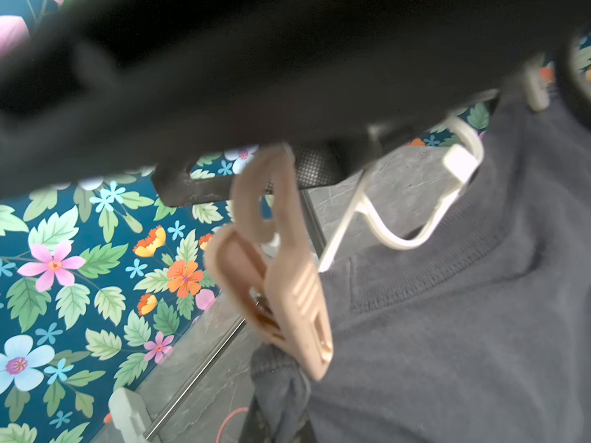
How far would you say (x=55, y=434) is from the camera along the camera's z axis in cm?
43.0

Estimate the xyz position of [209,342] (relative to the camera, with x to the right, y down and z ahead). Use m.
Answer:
(-0.163, 0.214, 0.505)

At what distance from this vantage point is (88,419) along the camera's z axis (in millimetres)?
461

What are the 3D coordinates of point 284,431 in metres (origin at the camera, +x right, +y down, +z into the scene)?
(-0.003, 0.049, 0.067)

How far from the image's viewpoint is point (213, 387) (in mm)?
438

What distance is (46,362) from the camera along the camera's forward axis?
407 millimetres

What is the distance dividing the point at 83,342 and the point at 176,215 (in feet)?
0.82

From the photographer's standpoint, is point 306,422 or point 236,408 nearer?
point 306,422

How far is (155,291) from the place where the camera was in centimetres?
51.1

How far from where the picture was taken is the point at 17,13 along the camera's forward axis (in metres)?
0.32

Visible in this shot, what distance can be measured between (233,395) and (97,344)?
0.25 metres

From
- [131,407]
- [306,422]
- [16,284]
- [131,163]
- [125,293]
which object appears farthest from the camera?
[125,293]

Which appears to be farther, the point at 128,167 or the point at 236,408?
the point at 236,408

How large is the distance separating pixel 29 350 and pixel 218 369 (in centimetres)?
28.4

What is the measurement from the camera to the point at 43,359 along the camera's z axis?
0.40 metres

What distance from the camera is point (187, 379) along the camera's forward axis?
46.7cm

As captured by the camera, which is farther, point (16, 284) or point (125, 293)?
point (125, 293)

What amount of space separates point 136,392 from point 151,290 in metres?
0.18

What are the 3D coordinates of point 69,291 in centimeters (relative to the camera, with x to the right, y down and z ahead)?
(-35.8, 10.4, 41.4)

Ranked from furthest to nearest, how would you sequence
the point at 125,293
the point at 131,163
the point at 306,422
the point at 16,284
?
1. the point at 125,293
2. the point at 16,284
3. the point at 306,422
4. the point at 131,163

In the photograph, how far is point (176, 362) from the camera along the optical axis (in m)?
0.50

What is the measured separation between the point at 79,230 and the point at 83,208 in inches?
1.33
